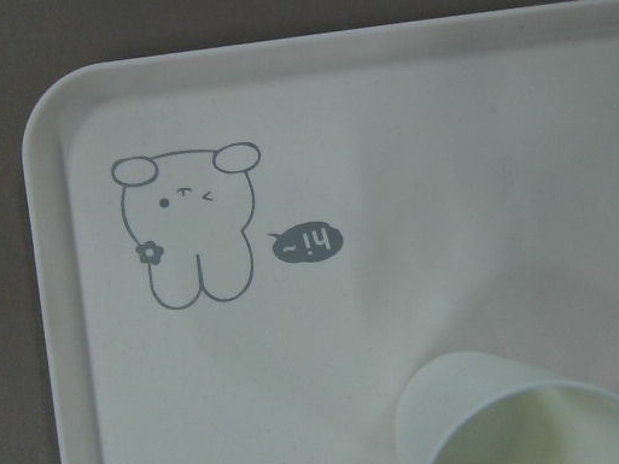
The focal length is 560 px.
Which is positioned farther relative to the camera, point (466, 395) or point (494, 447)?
point (494, 447)

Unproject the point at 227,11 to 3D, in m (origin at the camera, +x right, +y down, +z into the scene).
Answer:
(-0.034, -0.091, 0.229)

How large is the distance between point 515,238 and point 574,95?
0.064m

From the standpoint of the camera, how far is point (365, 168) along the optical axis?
0.748 ft

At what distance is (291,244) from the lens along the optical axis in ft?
0.748

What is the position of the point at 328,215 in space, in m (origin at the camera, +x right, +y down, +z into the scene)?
(0.008, -0.007, 0.228)

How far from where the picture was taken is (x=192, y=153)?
0.227m

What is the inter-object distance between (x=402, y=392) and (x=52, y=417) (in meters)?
0.142

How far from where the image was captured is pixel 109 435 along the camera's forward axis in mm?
228

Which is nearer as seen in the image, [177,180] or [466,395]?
[466,395]

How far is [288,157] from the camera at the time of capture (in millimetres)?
228

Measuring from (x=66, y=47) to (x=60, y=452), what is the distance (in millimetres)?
162

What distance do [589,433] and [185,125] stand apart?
193mm

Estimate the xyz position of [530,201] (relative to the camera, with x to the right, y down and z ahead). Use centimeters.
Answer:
(9.0, -1.2, 22.8)

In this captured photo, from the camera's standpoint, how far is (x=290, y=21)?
22.9 centimetres

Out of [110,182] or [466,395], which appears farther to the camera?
[110,182]

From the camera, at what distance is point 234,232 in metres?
0.228

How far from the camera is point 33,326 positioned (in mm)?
230

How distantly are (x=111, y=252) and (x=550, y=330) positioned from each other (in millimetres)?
181

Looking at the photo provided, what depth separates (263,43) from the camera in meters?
0.222

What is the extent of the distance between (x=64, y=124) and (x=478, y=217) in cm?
17.1
